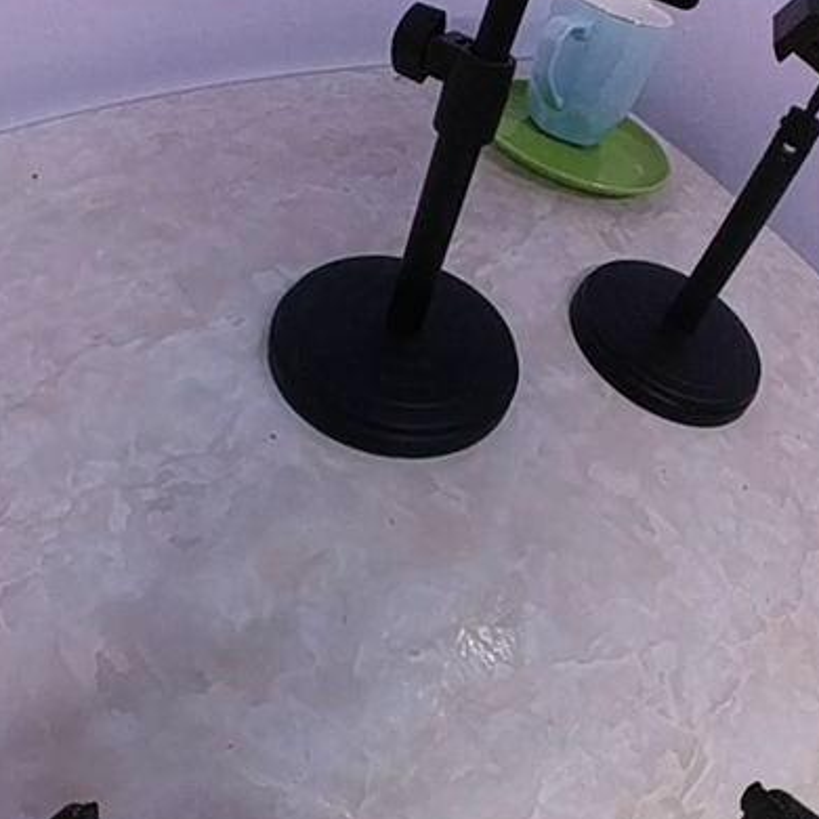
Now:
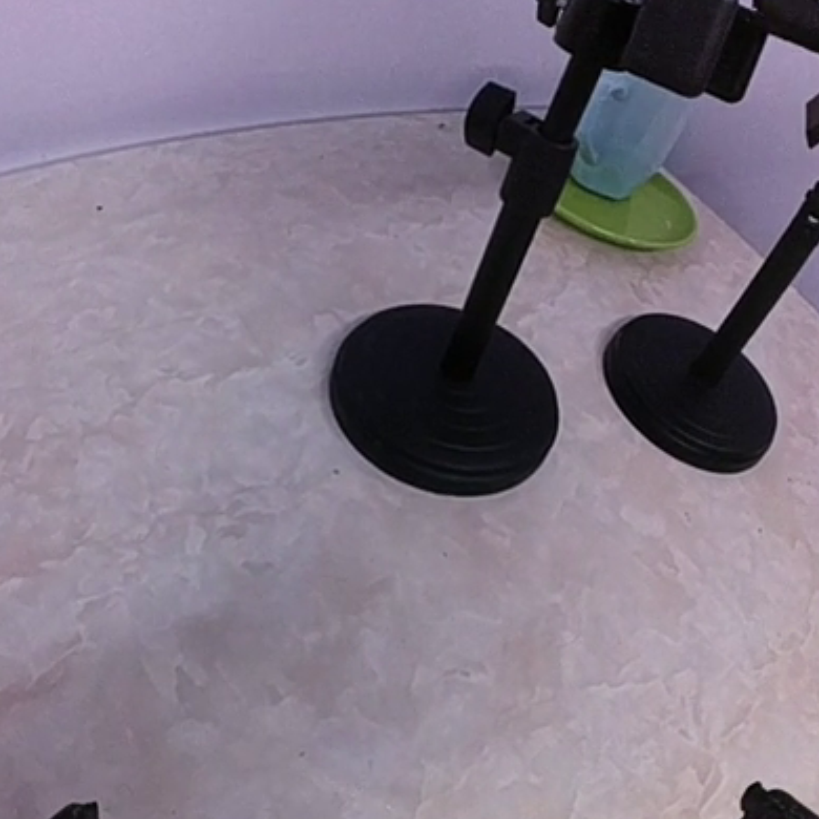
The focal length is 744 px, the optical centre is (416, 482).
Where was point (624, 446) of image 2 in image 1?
[593, 400]
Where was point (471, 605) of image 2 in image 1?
[421, 577]
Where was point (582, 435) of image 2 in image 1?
[546, 389]
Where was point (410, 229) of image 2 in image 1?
[361, 182]
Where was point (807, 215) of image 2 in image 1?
[782, 143]
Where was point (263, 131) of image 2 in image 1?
[209, 90]
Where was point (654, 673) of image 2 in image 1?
[628, 646]
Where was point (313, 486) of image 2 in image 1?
[248, 452]
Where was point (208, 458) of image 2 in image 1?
[136, 428]
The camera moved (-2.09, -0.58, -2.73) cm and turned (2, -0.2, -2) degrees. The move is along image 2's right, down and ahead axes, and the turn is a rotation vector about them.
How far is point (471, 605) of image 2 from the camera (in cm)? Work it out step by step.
In image 1: (421, 577)
Lens distortion: small
Without the rotation = (421, 577) rotated by (-2, 0.2, 2) degrees = (420, 604)
Shift in x = 420 - 471 = -51 px
Pixels from centre = 420 - 416 = 4 px
Depth = (focal length · move right - pixels from centre · move ahead) / shift = (744 · (-2.09) - 4 · (-2.73)) / (-51) = (-1554.96 - (-10.92)) / (-51) = -1544.04 / (-51) = 30.3 cm
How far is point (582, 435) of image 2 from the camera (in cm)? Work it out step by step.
In image 1: (546, 389)
Lens distortion: small
Without the rotation = (546, 389) rotated by (-2, 0.2, 2) degrees = (551, 420)
Shift in x = 551 - 582 = -31 px
Pixels from centre = 551 - 416 = 135 px
Depth = (focal length · move right - pixels from centre · move ahead) / shift = (744 · (-2.09) - 135 · (-2.73)) / (-31) = (-1554.96 - (-368.55)) / (-31) = -1186.41 / (-31) = 38.3 cm
